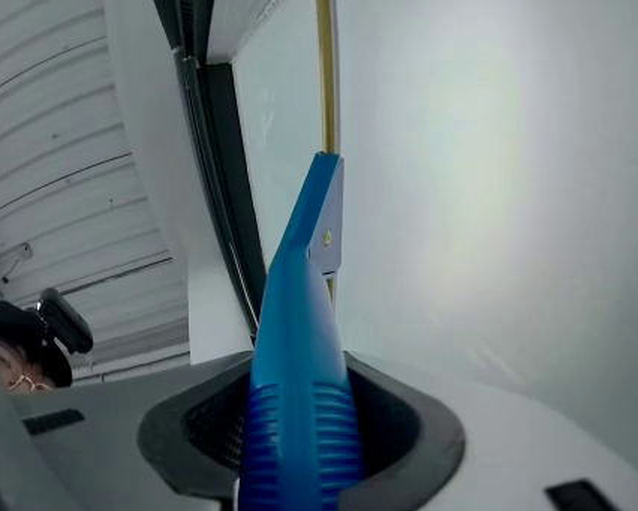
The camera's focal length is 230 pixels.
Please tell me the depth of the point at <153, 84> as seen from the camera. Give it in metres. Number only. 0.768
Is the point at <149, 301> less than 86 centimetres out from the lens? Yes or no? no
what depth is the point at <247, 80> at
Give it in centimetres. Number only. 29.4
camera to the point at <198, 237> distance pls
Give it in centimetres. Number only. 131.6
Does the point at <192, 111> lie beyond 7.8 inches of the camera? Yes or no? yes
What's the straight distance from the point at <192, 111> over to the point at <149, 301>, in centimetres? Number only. 178.4
